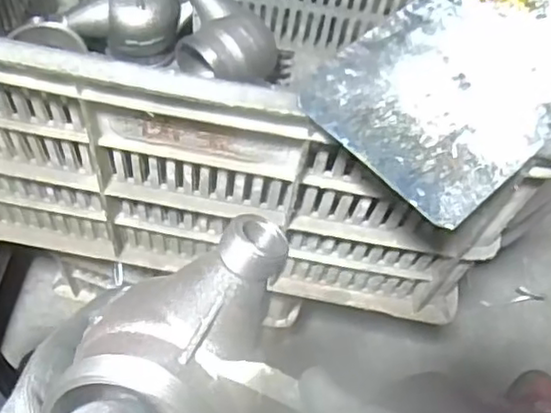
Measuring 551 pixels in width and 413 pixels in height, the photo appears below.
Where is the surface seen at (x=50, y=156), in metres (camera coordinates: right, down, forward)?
(-0.163, -0.036, 0.479)

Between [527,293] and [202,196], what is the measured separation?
0.559 m

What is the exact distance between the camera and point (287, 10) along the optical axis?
2.268ft

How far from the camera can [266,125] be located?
1.284ft

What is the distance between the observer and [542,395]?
31.52 inches

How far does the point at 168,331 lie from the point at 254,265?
1.79 inches

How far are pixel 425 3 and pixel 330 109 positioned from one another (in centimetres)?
10.8

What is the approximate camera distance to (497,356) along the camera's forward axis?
86.9cm

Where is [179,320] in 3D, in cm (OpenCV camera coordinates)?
(-3.9, 4.6, 27.4)

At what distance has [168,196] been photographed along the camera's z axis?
0.503 metres

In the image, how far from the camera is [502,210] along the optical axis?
448mm

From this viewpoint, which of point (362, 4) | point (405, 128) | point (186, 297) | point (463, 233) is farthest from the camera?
point (362, 4)

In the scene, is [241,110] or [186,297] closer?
[186,297]

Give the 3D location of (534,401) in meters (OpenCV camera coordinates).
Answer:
(0.294, 0.222, 0.791)

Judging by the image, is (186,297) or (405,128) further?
(405,128)

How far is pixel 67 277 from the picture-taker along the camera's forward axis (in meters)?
0.801

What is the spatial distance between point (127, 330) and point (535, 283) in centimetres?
76.5

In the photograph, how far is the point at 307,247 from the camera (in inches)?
21.43

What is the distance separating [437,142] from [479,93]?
0.047 m

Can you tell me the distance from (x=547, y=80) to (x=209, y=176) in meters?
0.224

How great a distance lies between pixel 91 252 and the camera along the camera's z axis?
0.591 metres

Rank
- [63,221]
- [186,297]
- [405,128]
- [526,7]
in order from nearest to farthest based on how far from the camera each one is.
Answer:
1. [186,297]
2. [405,128]
3. [526,7]
4. [63,221]

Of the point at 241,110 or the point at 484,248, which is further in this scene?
the point at 484,248
